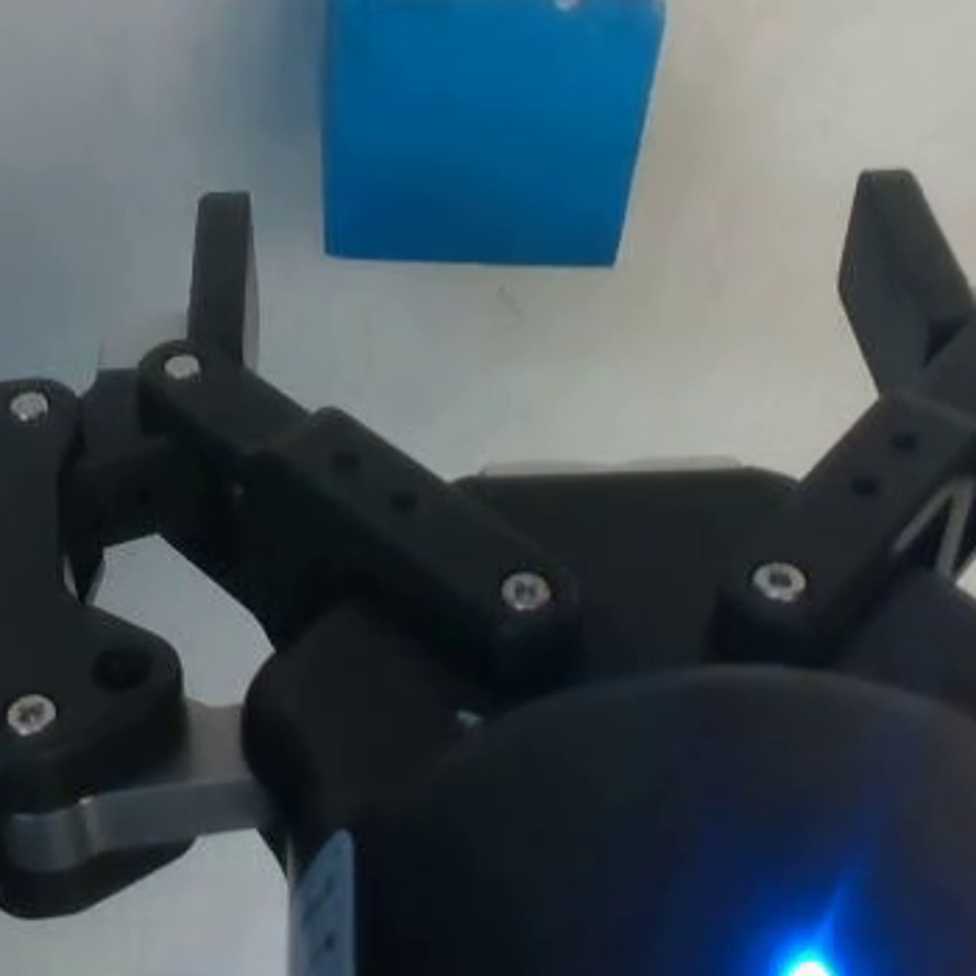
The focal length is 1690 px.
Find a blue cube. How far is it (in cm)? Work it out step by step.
Pixel: (486, 62)
Endpoints: (324, 60), (655, 71)
Span in pixels = √((655 - 324)² + (71 - 60)²) = 331 px
Real span ≈ 5.2 cm
Distance = focal length × real span / span in pixels = 1690 × 5.2 / 331 = 26.5 cm
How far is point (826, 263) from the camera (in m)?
0.350
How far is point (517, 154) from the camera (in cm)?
27.5
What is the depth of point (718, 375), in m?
0.369
